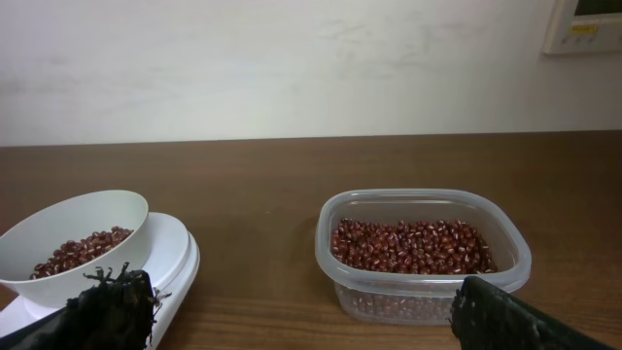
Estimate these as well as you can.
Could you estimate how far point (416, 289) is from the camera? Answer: roughly 22.0 cm
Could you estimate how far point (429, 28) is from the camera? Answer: roughly 52.5 cm
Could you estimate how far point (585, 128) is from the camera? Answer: roughly 58.1 cm
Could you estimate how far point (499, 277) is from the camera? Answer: roughly 21.7 cm
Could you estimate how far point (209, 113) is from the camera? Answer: roughly 62.5 cm
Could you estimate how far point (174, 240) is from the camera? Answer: roughly 32.1 cm
